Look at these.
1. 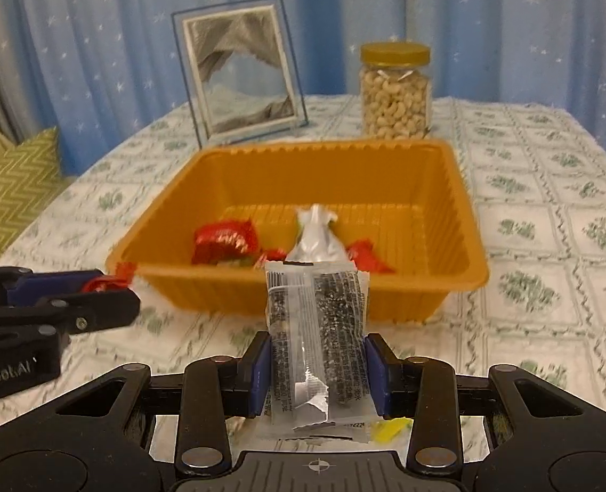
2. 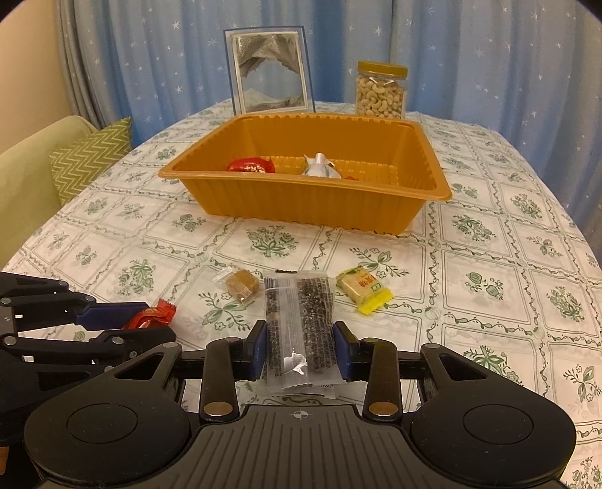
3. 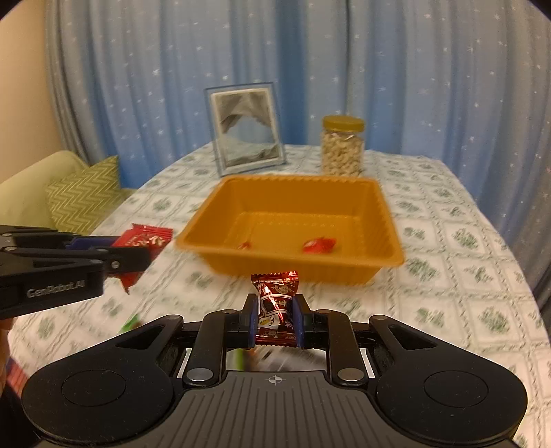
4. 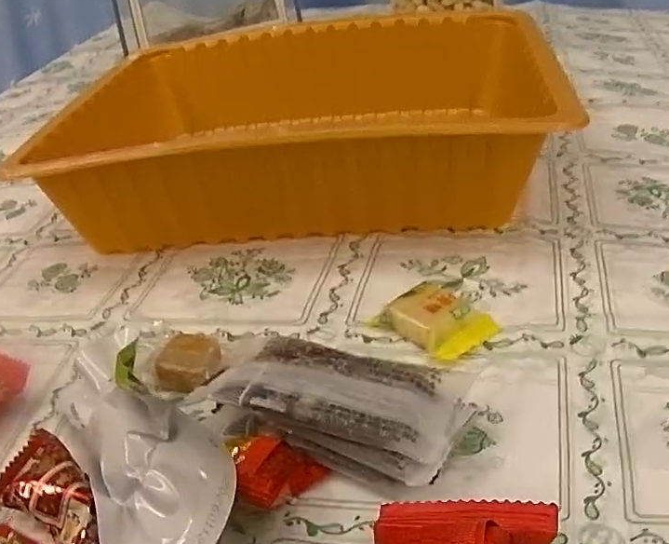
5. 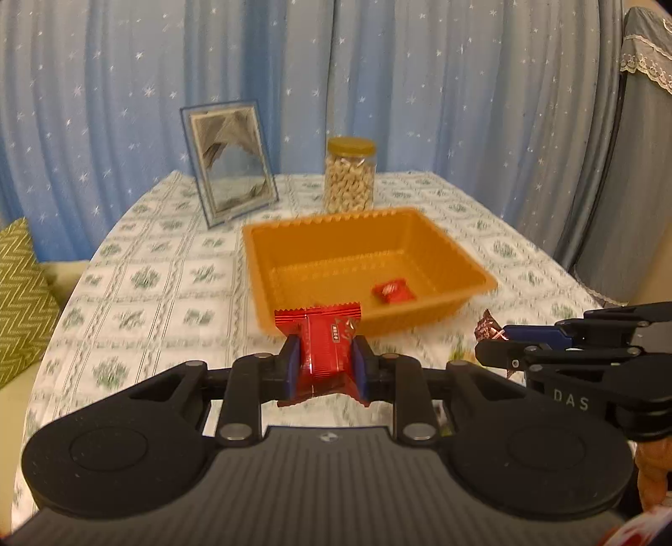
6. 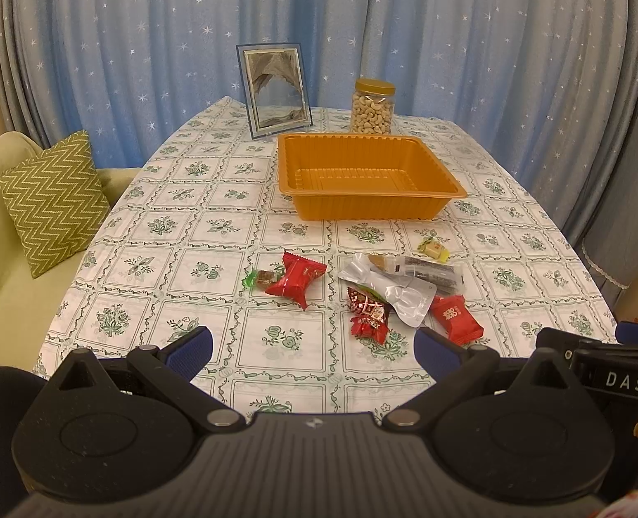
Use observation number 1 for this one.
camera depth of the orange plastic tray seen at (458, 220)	27.4 cm
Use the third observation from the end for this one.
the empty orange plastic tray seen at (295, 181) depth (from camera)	30.4 cm
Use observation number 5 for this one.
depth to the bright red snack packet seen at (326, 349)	14.5 cm
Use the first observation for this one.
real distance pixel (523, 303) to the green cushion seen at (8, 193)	110.9 cm
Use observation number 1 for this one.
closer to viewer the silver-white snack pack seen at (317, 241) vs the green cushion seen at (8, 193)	the silver-white snack pack
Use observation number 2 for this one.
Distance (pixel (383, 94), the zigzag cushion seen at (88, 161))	97.6 cm
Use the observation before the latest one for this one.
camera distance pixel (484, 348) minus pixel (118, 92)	-42.3 cm
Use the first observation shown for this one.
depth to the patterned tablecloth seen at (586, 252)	30.6 cm
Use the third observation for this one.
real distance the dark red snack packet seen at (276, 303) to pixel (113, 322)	26.4 cm
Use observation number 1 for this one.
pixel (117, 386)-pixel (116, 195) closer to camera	pixel (117, 386)
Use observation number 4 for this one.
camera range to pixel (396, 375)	21.0 cm
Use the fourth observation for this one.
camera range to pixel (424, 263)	29.9 cm
